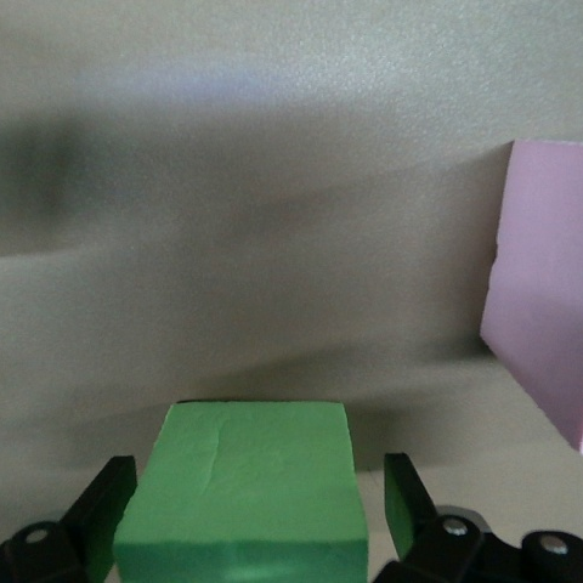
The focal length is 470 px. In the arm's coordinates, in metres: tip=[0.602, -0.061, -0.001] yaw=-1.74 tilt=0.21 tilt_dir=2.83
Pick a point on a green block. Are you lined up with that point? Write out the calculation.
Green block: pixel (241, 474)
Where the gripper would land: (261, 455)
Error right in the image: about -0.002 m
Error up in the image: about 0.023 m, ignoring height (the point only appears below the landing spot because of the viewpoint)
Image right, in the arm's axes = (cos(yaw), sin(yaw)) = (cos(-1.74), sin(-1.74)) = (-0.168, -0.986)
Image up, in the arm's axes = (-sin(yaw), cos(yaw)) = (0.986, -0.168)
Move = error right * image right + error up * image up = -0.002 * (-0.168, -0.986) + 0.023 * (0.986, -0.168) = (0.023, -0.002) m
New position = tip + move = (0.602, -0.061) + (0.023, -0.002) = (0.625, -0.063) m
Length of the move = sqrt(0.023^2 + (-0.002)^2) = 0.023 m
Lined up (within 0.02 m)? 0.023 >= 0.02, so no
